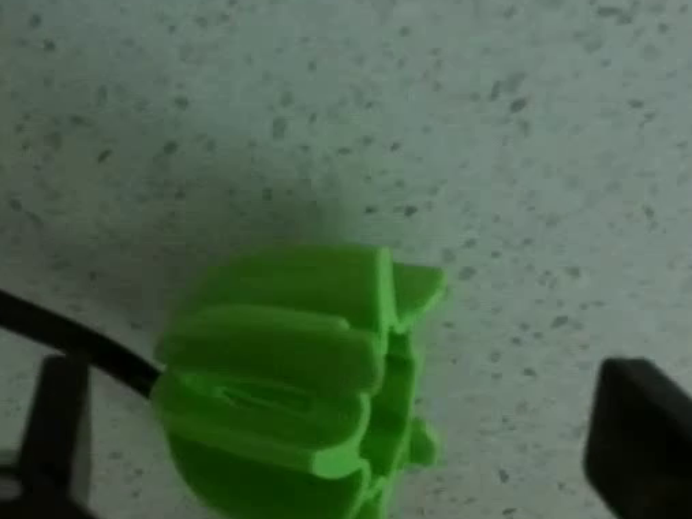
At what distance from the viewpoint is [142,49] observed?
18.0 cm

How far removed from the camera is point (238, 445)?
17.9 cm

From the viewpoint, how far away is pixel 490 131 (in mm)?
194

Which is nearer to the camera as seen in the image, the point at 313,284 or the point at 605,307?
the point at 313,284

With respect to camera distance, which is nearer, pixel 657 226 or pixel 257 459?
pixel 257 459

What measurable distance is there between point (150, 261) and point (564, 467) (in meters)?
0.111

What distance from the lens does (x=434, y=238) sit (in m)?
0.208

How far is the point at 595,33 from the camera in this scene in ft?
0.604

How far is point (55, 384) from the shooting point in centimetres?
13.8

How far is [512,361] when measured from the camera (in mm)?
229

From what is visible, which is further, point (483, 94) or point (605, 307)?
point (605, 307)

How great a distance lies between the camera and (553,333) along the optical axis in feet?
0.738

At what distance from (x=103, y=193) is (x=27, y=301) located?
35 mm

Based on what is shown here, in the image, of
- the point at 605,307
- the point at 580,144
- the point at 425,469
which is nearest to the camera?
the point at 580,144

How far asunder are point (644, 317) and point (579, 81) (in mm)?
59

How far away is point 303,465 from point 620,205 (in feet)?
0.265

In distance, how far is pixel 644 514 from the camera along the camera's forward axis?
15.3cm

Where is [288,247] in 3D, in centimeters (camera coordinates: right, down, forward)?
(-1.1, -0.2, 19.2)

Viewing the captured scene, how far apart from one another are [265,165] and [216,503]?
0.217ft

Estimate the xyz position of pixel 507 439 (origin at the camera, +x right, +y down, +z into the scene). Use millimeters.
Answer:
(36, 42, 244)

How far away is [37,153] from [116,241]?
26 millimetres

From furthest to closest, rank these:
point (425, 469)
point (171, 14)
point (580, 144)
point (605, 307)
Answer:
point (425, 469)
point (605, 307)
point (580, 144)
point (171, 14)

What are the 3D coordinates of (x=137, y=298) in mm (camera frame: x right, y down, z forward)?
(-46, 8, 215)
